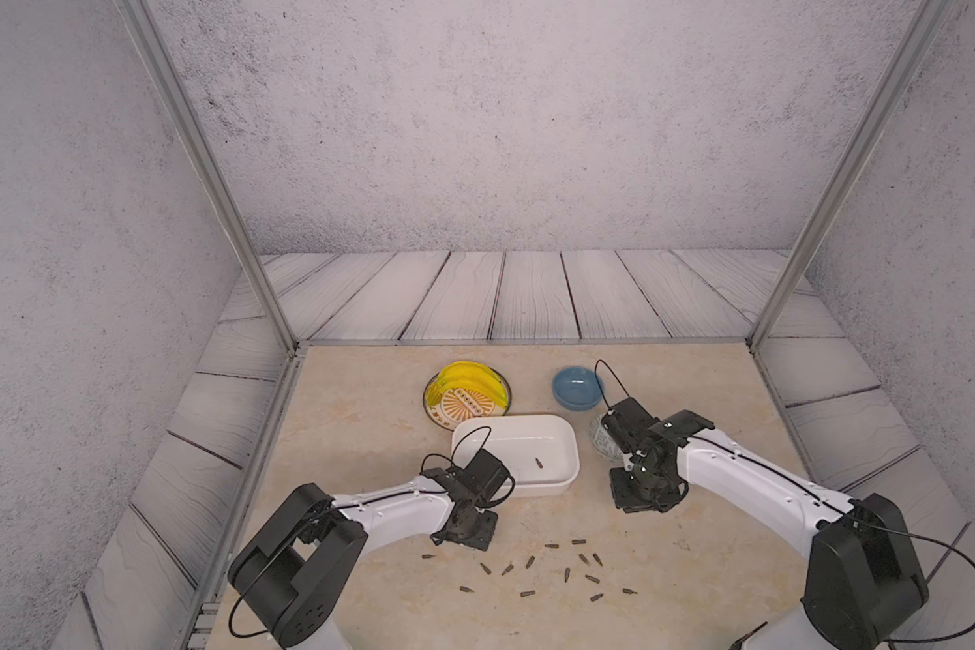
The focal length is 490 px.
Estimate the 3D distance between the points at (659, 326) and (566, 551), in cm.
63.4
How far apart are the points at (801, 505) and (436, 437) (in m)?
0.712
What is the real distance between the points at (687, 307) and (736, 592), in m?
0.651
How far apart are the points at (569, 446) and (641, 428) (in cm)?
30.5
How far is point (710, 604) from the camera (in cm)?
83.3
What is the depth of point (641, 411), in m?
0.715
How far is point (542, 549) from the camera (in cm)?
89.5
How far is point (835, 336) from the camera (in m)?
0.989
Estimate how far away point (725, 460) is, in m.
0.561
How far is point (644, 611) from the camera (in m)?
0.824
